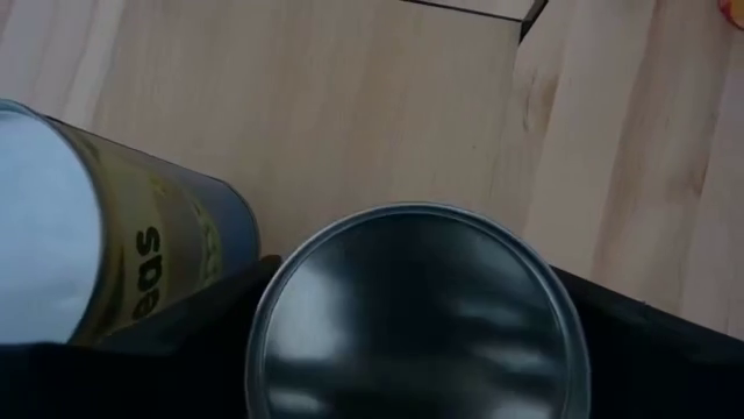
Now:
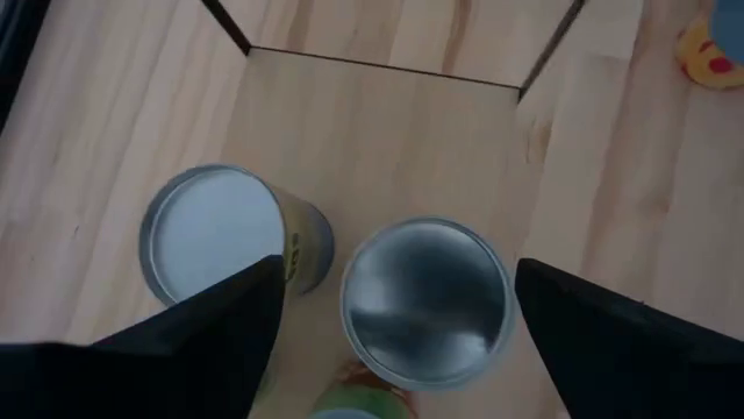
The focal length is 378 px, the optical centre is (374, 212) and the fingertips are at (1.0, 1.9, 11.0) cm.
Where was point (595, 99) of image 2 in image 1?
[613, 46]
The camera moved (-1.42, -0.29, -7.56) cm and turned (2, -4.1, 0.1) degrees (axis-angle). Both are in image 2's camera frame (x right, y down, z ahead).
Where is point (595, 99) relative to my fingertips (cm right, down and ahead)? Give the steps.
Same point in image 1: (613, 46)
Lens distortion: small
Corrected for the turn = (613, 46) rotated by (-2, 4.1, -0.1) degrees = (648, 53)
Shift in x = 648 - 595 = 53 px
Pixels from centre = 648 - 374 = 274 px
Depth = (focal length * move right - pixels from centre * move ahead) / shift = (378 * (-1.42) - 274 * (-7.56)) / 53 = (-536.76 - (-2071.44)) / 53 = 1534.68 / 53 = 29.0 cm
Right of the camera: about 17.2 cm
Down from the camera: about -8.8 cm
From the fingertips = (right, down, depth) - fingertips = (17.2, -8.8, 29.0) - (1.0, 1.9, 11.0) = (16.2, -10.7, 18.0) cm
Would the fingertips close on that exact spot? no
